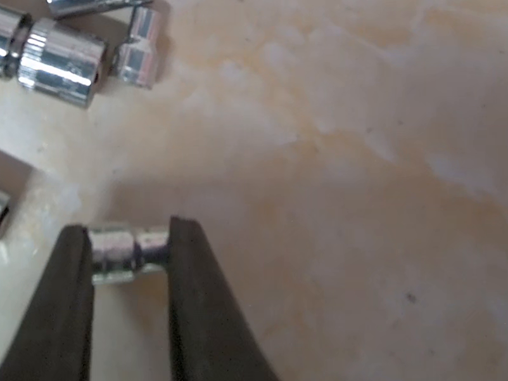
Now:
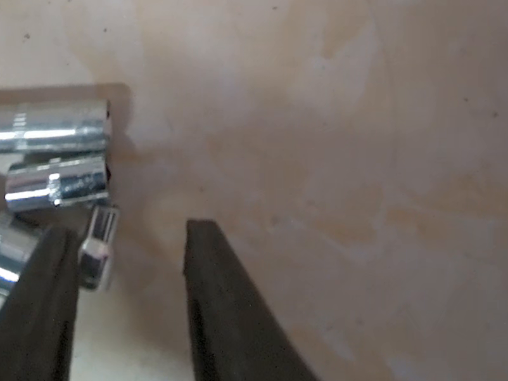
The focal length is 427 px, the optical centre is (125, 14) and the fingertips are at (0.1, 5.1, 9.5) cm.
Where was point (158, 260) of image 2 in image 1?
[196, 72]
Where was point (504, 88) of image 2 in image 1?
out of view
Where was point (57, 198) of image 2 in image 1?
out of view
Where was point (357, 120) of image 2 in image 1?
out of view
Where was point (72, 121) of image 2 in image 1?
out of view
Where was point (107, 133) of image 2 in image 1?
out of view
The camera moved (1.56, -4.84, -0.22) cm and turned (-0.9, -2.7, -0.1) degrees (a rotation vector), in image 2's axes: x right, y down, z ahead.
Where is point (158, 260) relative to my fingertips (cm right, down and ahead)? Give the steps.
Match in image 1: (196, 72)
Lens distortion: small
With the camera's turn undone = (196, 72) rotated by (0.9, 2.7, 0.1) degrees = (217, 66)
Disparity in y = 66 - 260 = -194 px
Pixels from centre = 66 - 14 = 52 px
Depth = (focal length × move down - pixels from centre × move ahead) / disparity = (427 × (-4.84) - 52 × (-0.22)) / (-194) = (-2066.68 - (-11.44)) / (-194) = -2055.24 / (-194) = 10.6 cm
Right of the camera ≈ 0.8 cm
Down from the camera ≈ 5.7 cm
From the fingertips = (right, down, depth) - fingertips = (0.8, 5.7, 10.6) - (0.1, 5.1, 9.5) = (0.7, 0.6, 1.1) cm
Between the fingers? maybe
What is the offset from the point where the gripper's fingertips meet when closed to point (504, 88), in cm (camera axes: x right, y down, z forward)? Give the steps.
Match in image 1: out of view, so can't triangulate
Estimated depth ≈ 10.7 cm
Right of the camera ≈ 9.5 cm
Down from the camera ≈ 1.7 cm
From the fingertips = (right, down, depth) - fingertips = (9.5, 1.7, 10.7) - (0.1, 5.1, 9.5) = (9.4, -3.4, 1.2) cm
Between the fingers? no
